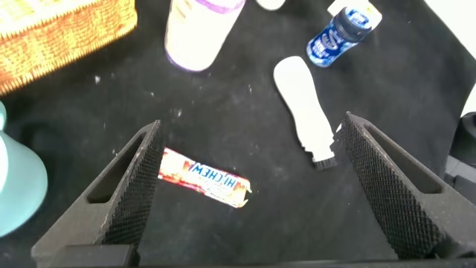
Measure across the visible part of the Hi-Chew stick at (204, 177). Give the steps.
Actual span ≈ 2.7 cm
Endpoints: (199, 192), (209, 167)
Span in pixels = √((209 - 199)² + (192 - 167)²) = 27 px
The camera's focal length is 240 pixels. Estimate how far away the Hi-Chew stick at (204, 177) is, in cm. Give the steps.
Distance from the camera = focal length × actual span / span in pixels = 240 × 2.7 / 27 = 24.0 cm
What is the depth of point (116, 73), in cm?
25.7
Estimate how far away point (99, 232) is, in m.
0.065
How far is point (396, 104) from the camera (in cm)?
41.6
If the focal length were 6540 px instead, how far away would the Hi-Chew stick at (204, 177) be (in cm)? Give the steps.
Distance from the camera = focal length × actual span / span in pixels = 6540 × 2.7 / 27 = 654.0 cm
